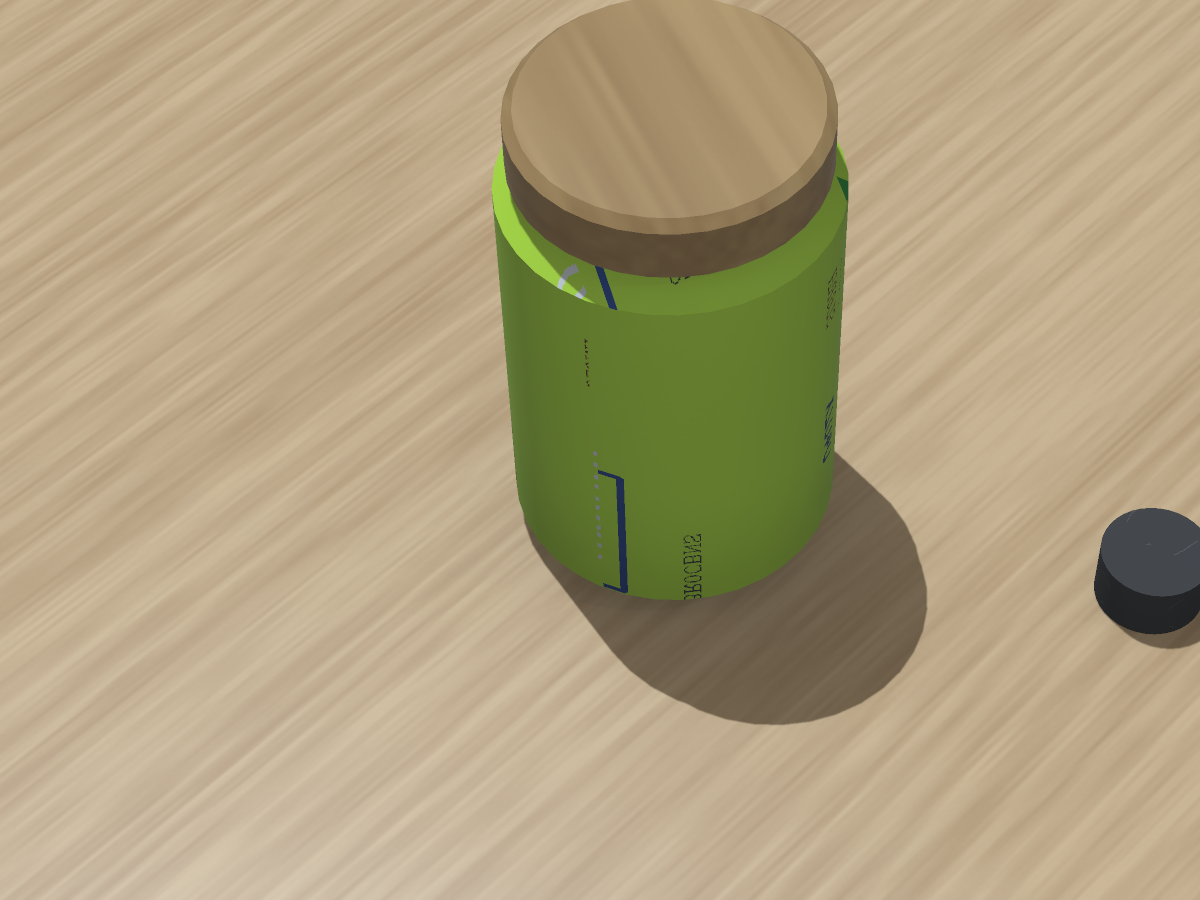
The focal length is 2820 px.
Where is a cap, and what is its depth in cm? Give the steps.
Location: (1149, 571)
Edge pixels: (1146, 508), (1146, 633)
Apparent size = 633 − 508 = 125 px
Real size ≈ 2.5 cm
Depth = focal length × real size ÷ apparent size = 2820 × 2.5 ÷ 125 = 56.4 cm
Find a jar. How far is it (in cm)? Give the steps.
Location: (672, 293)
Edge pixels: (501, 300), (842, 300)
Apparent size = 842 − 501 = 341 px
Real size ≈ 6.4 cm
Depth = focal length × real size ÷ apparent size = 2820 × 6.4 ÷ 341 = 52.9 cm
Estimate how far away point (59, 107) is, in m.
0.67
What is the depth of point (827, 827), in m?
0.54
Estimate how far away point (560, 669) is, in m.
0.56
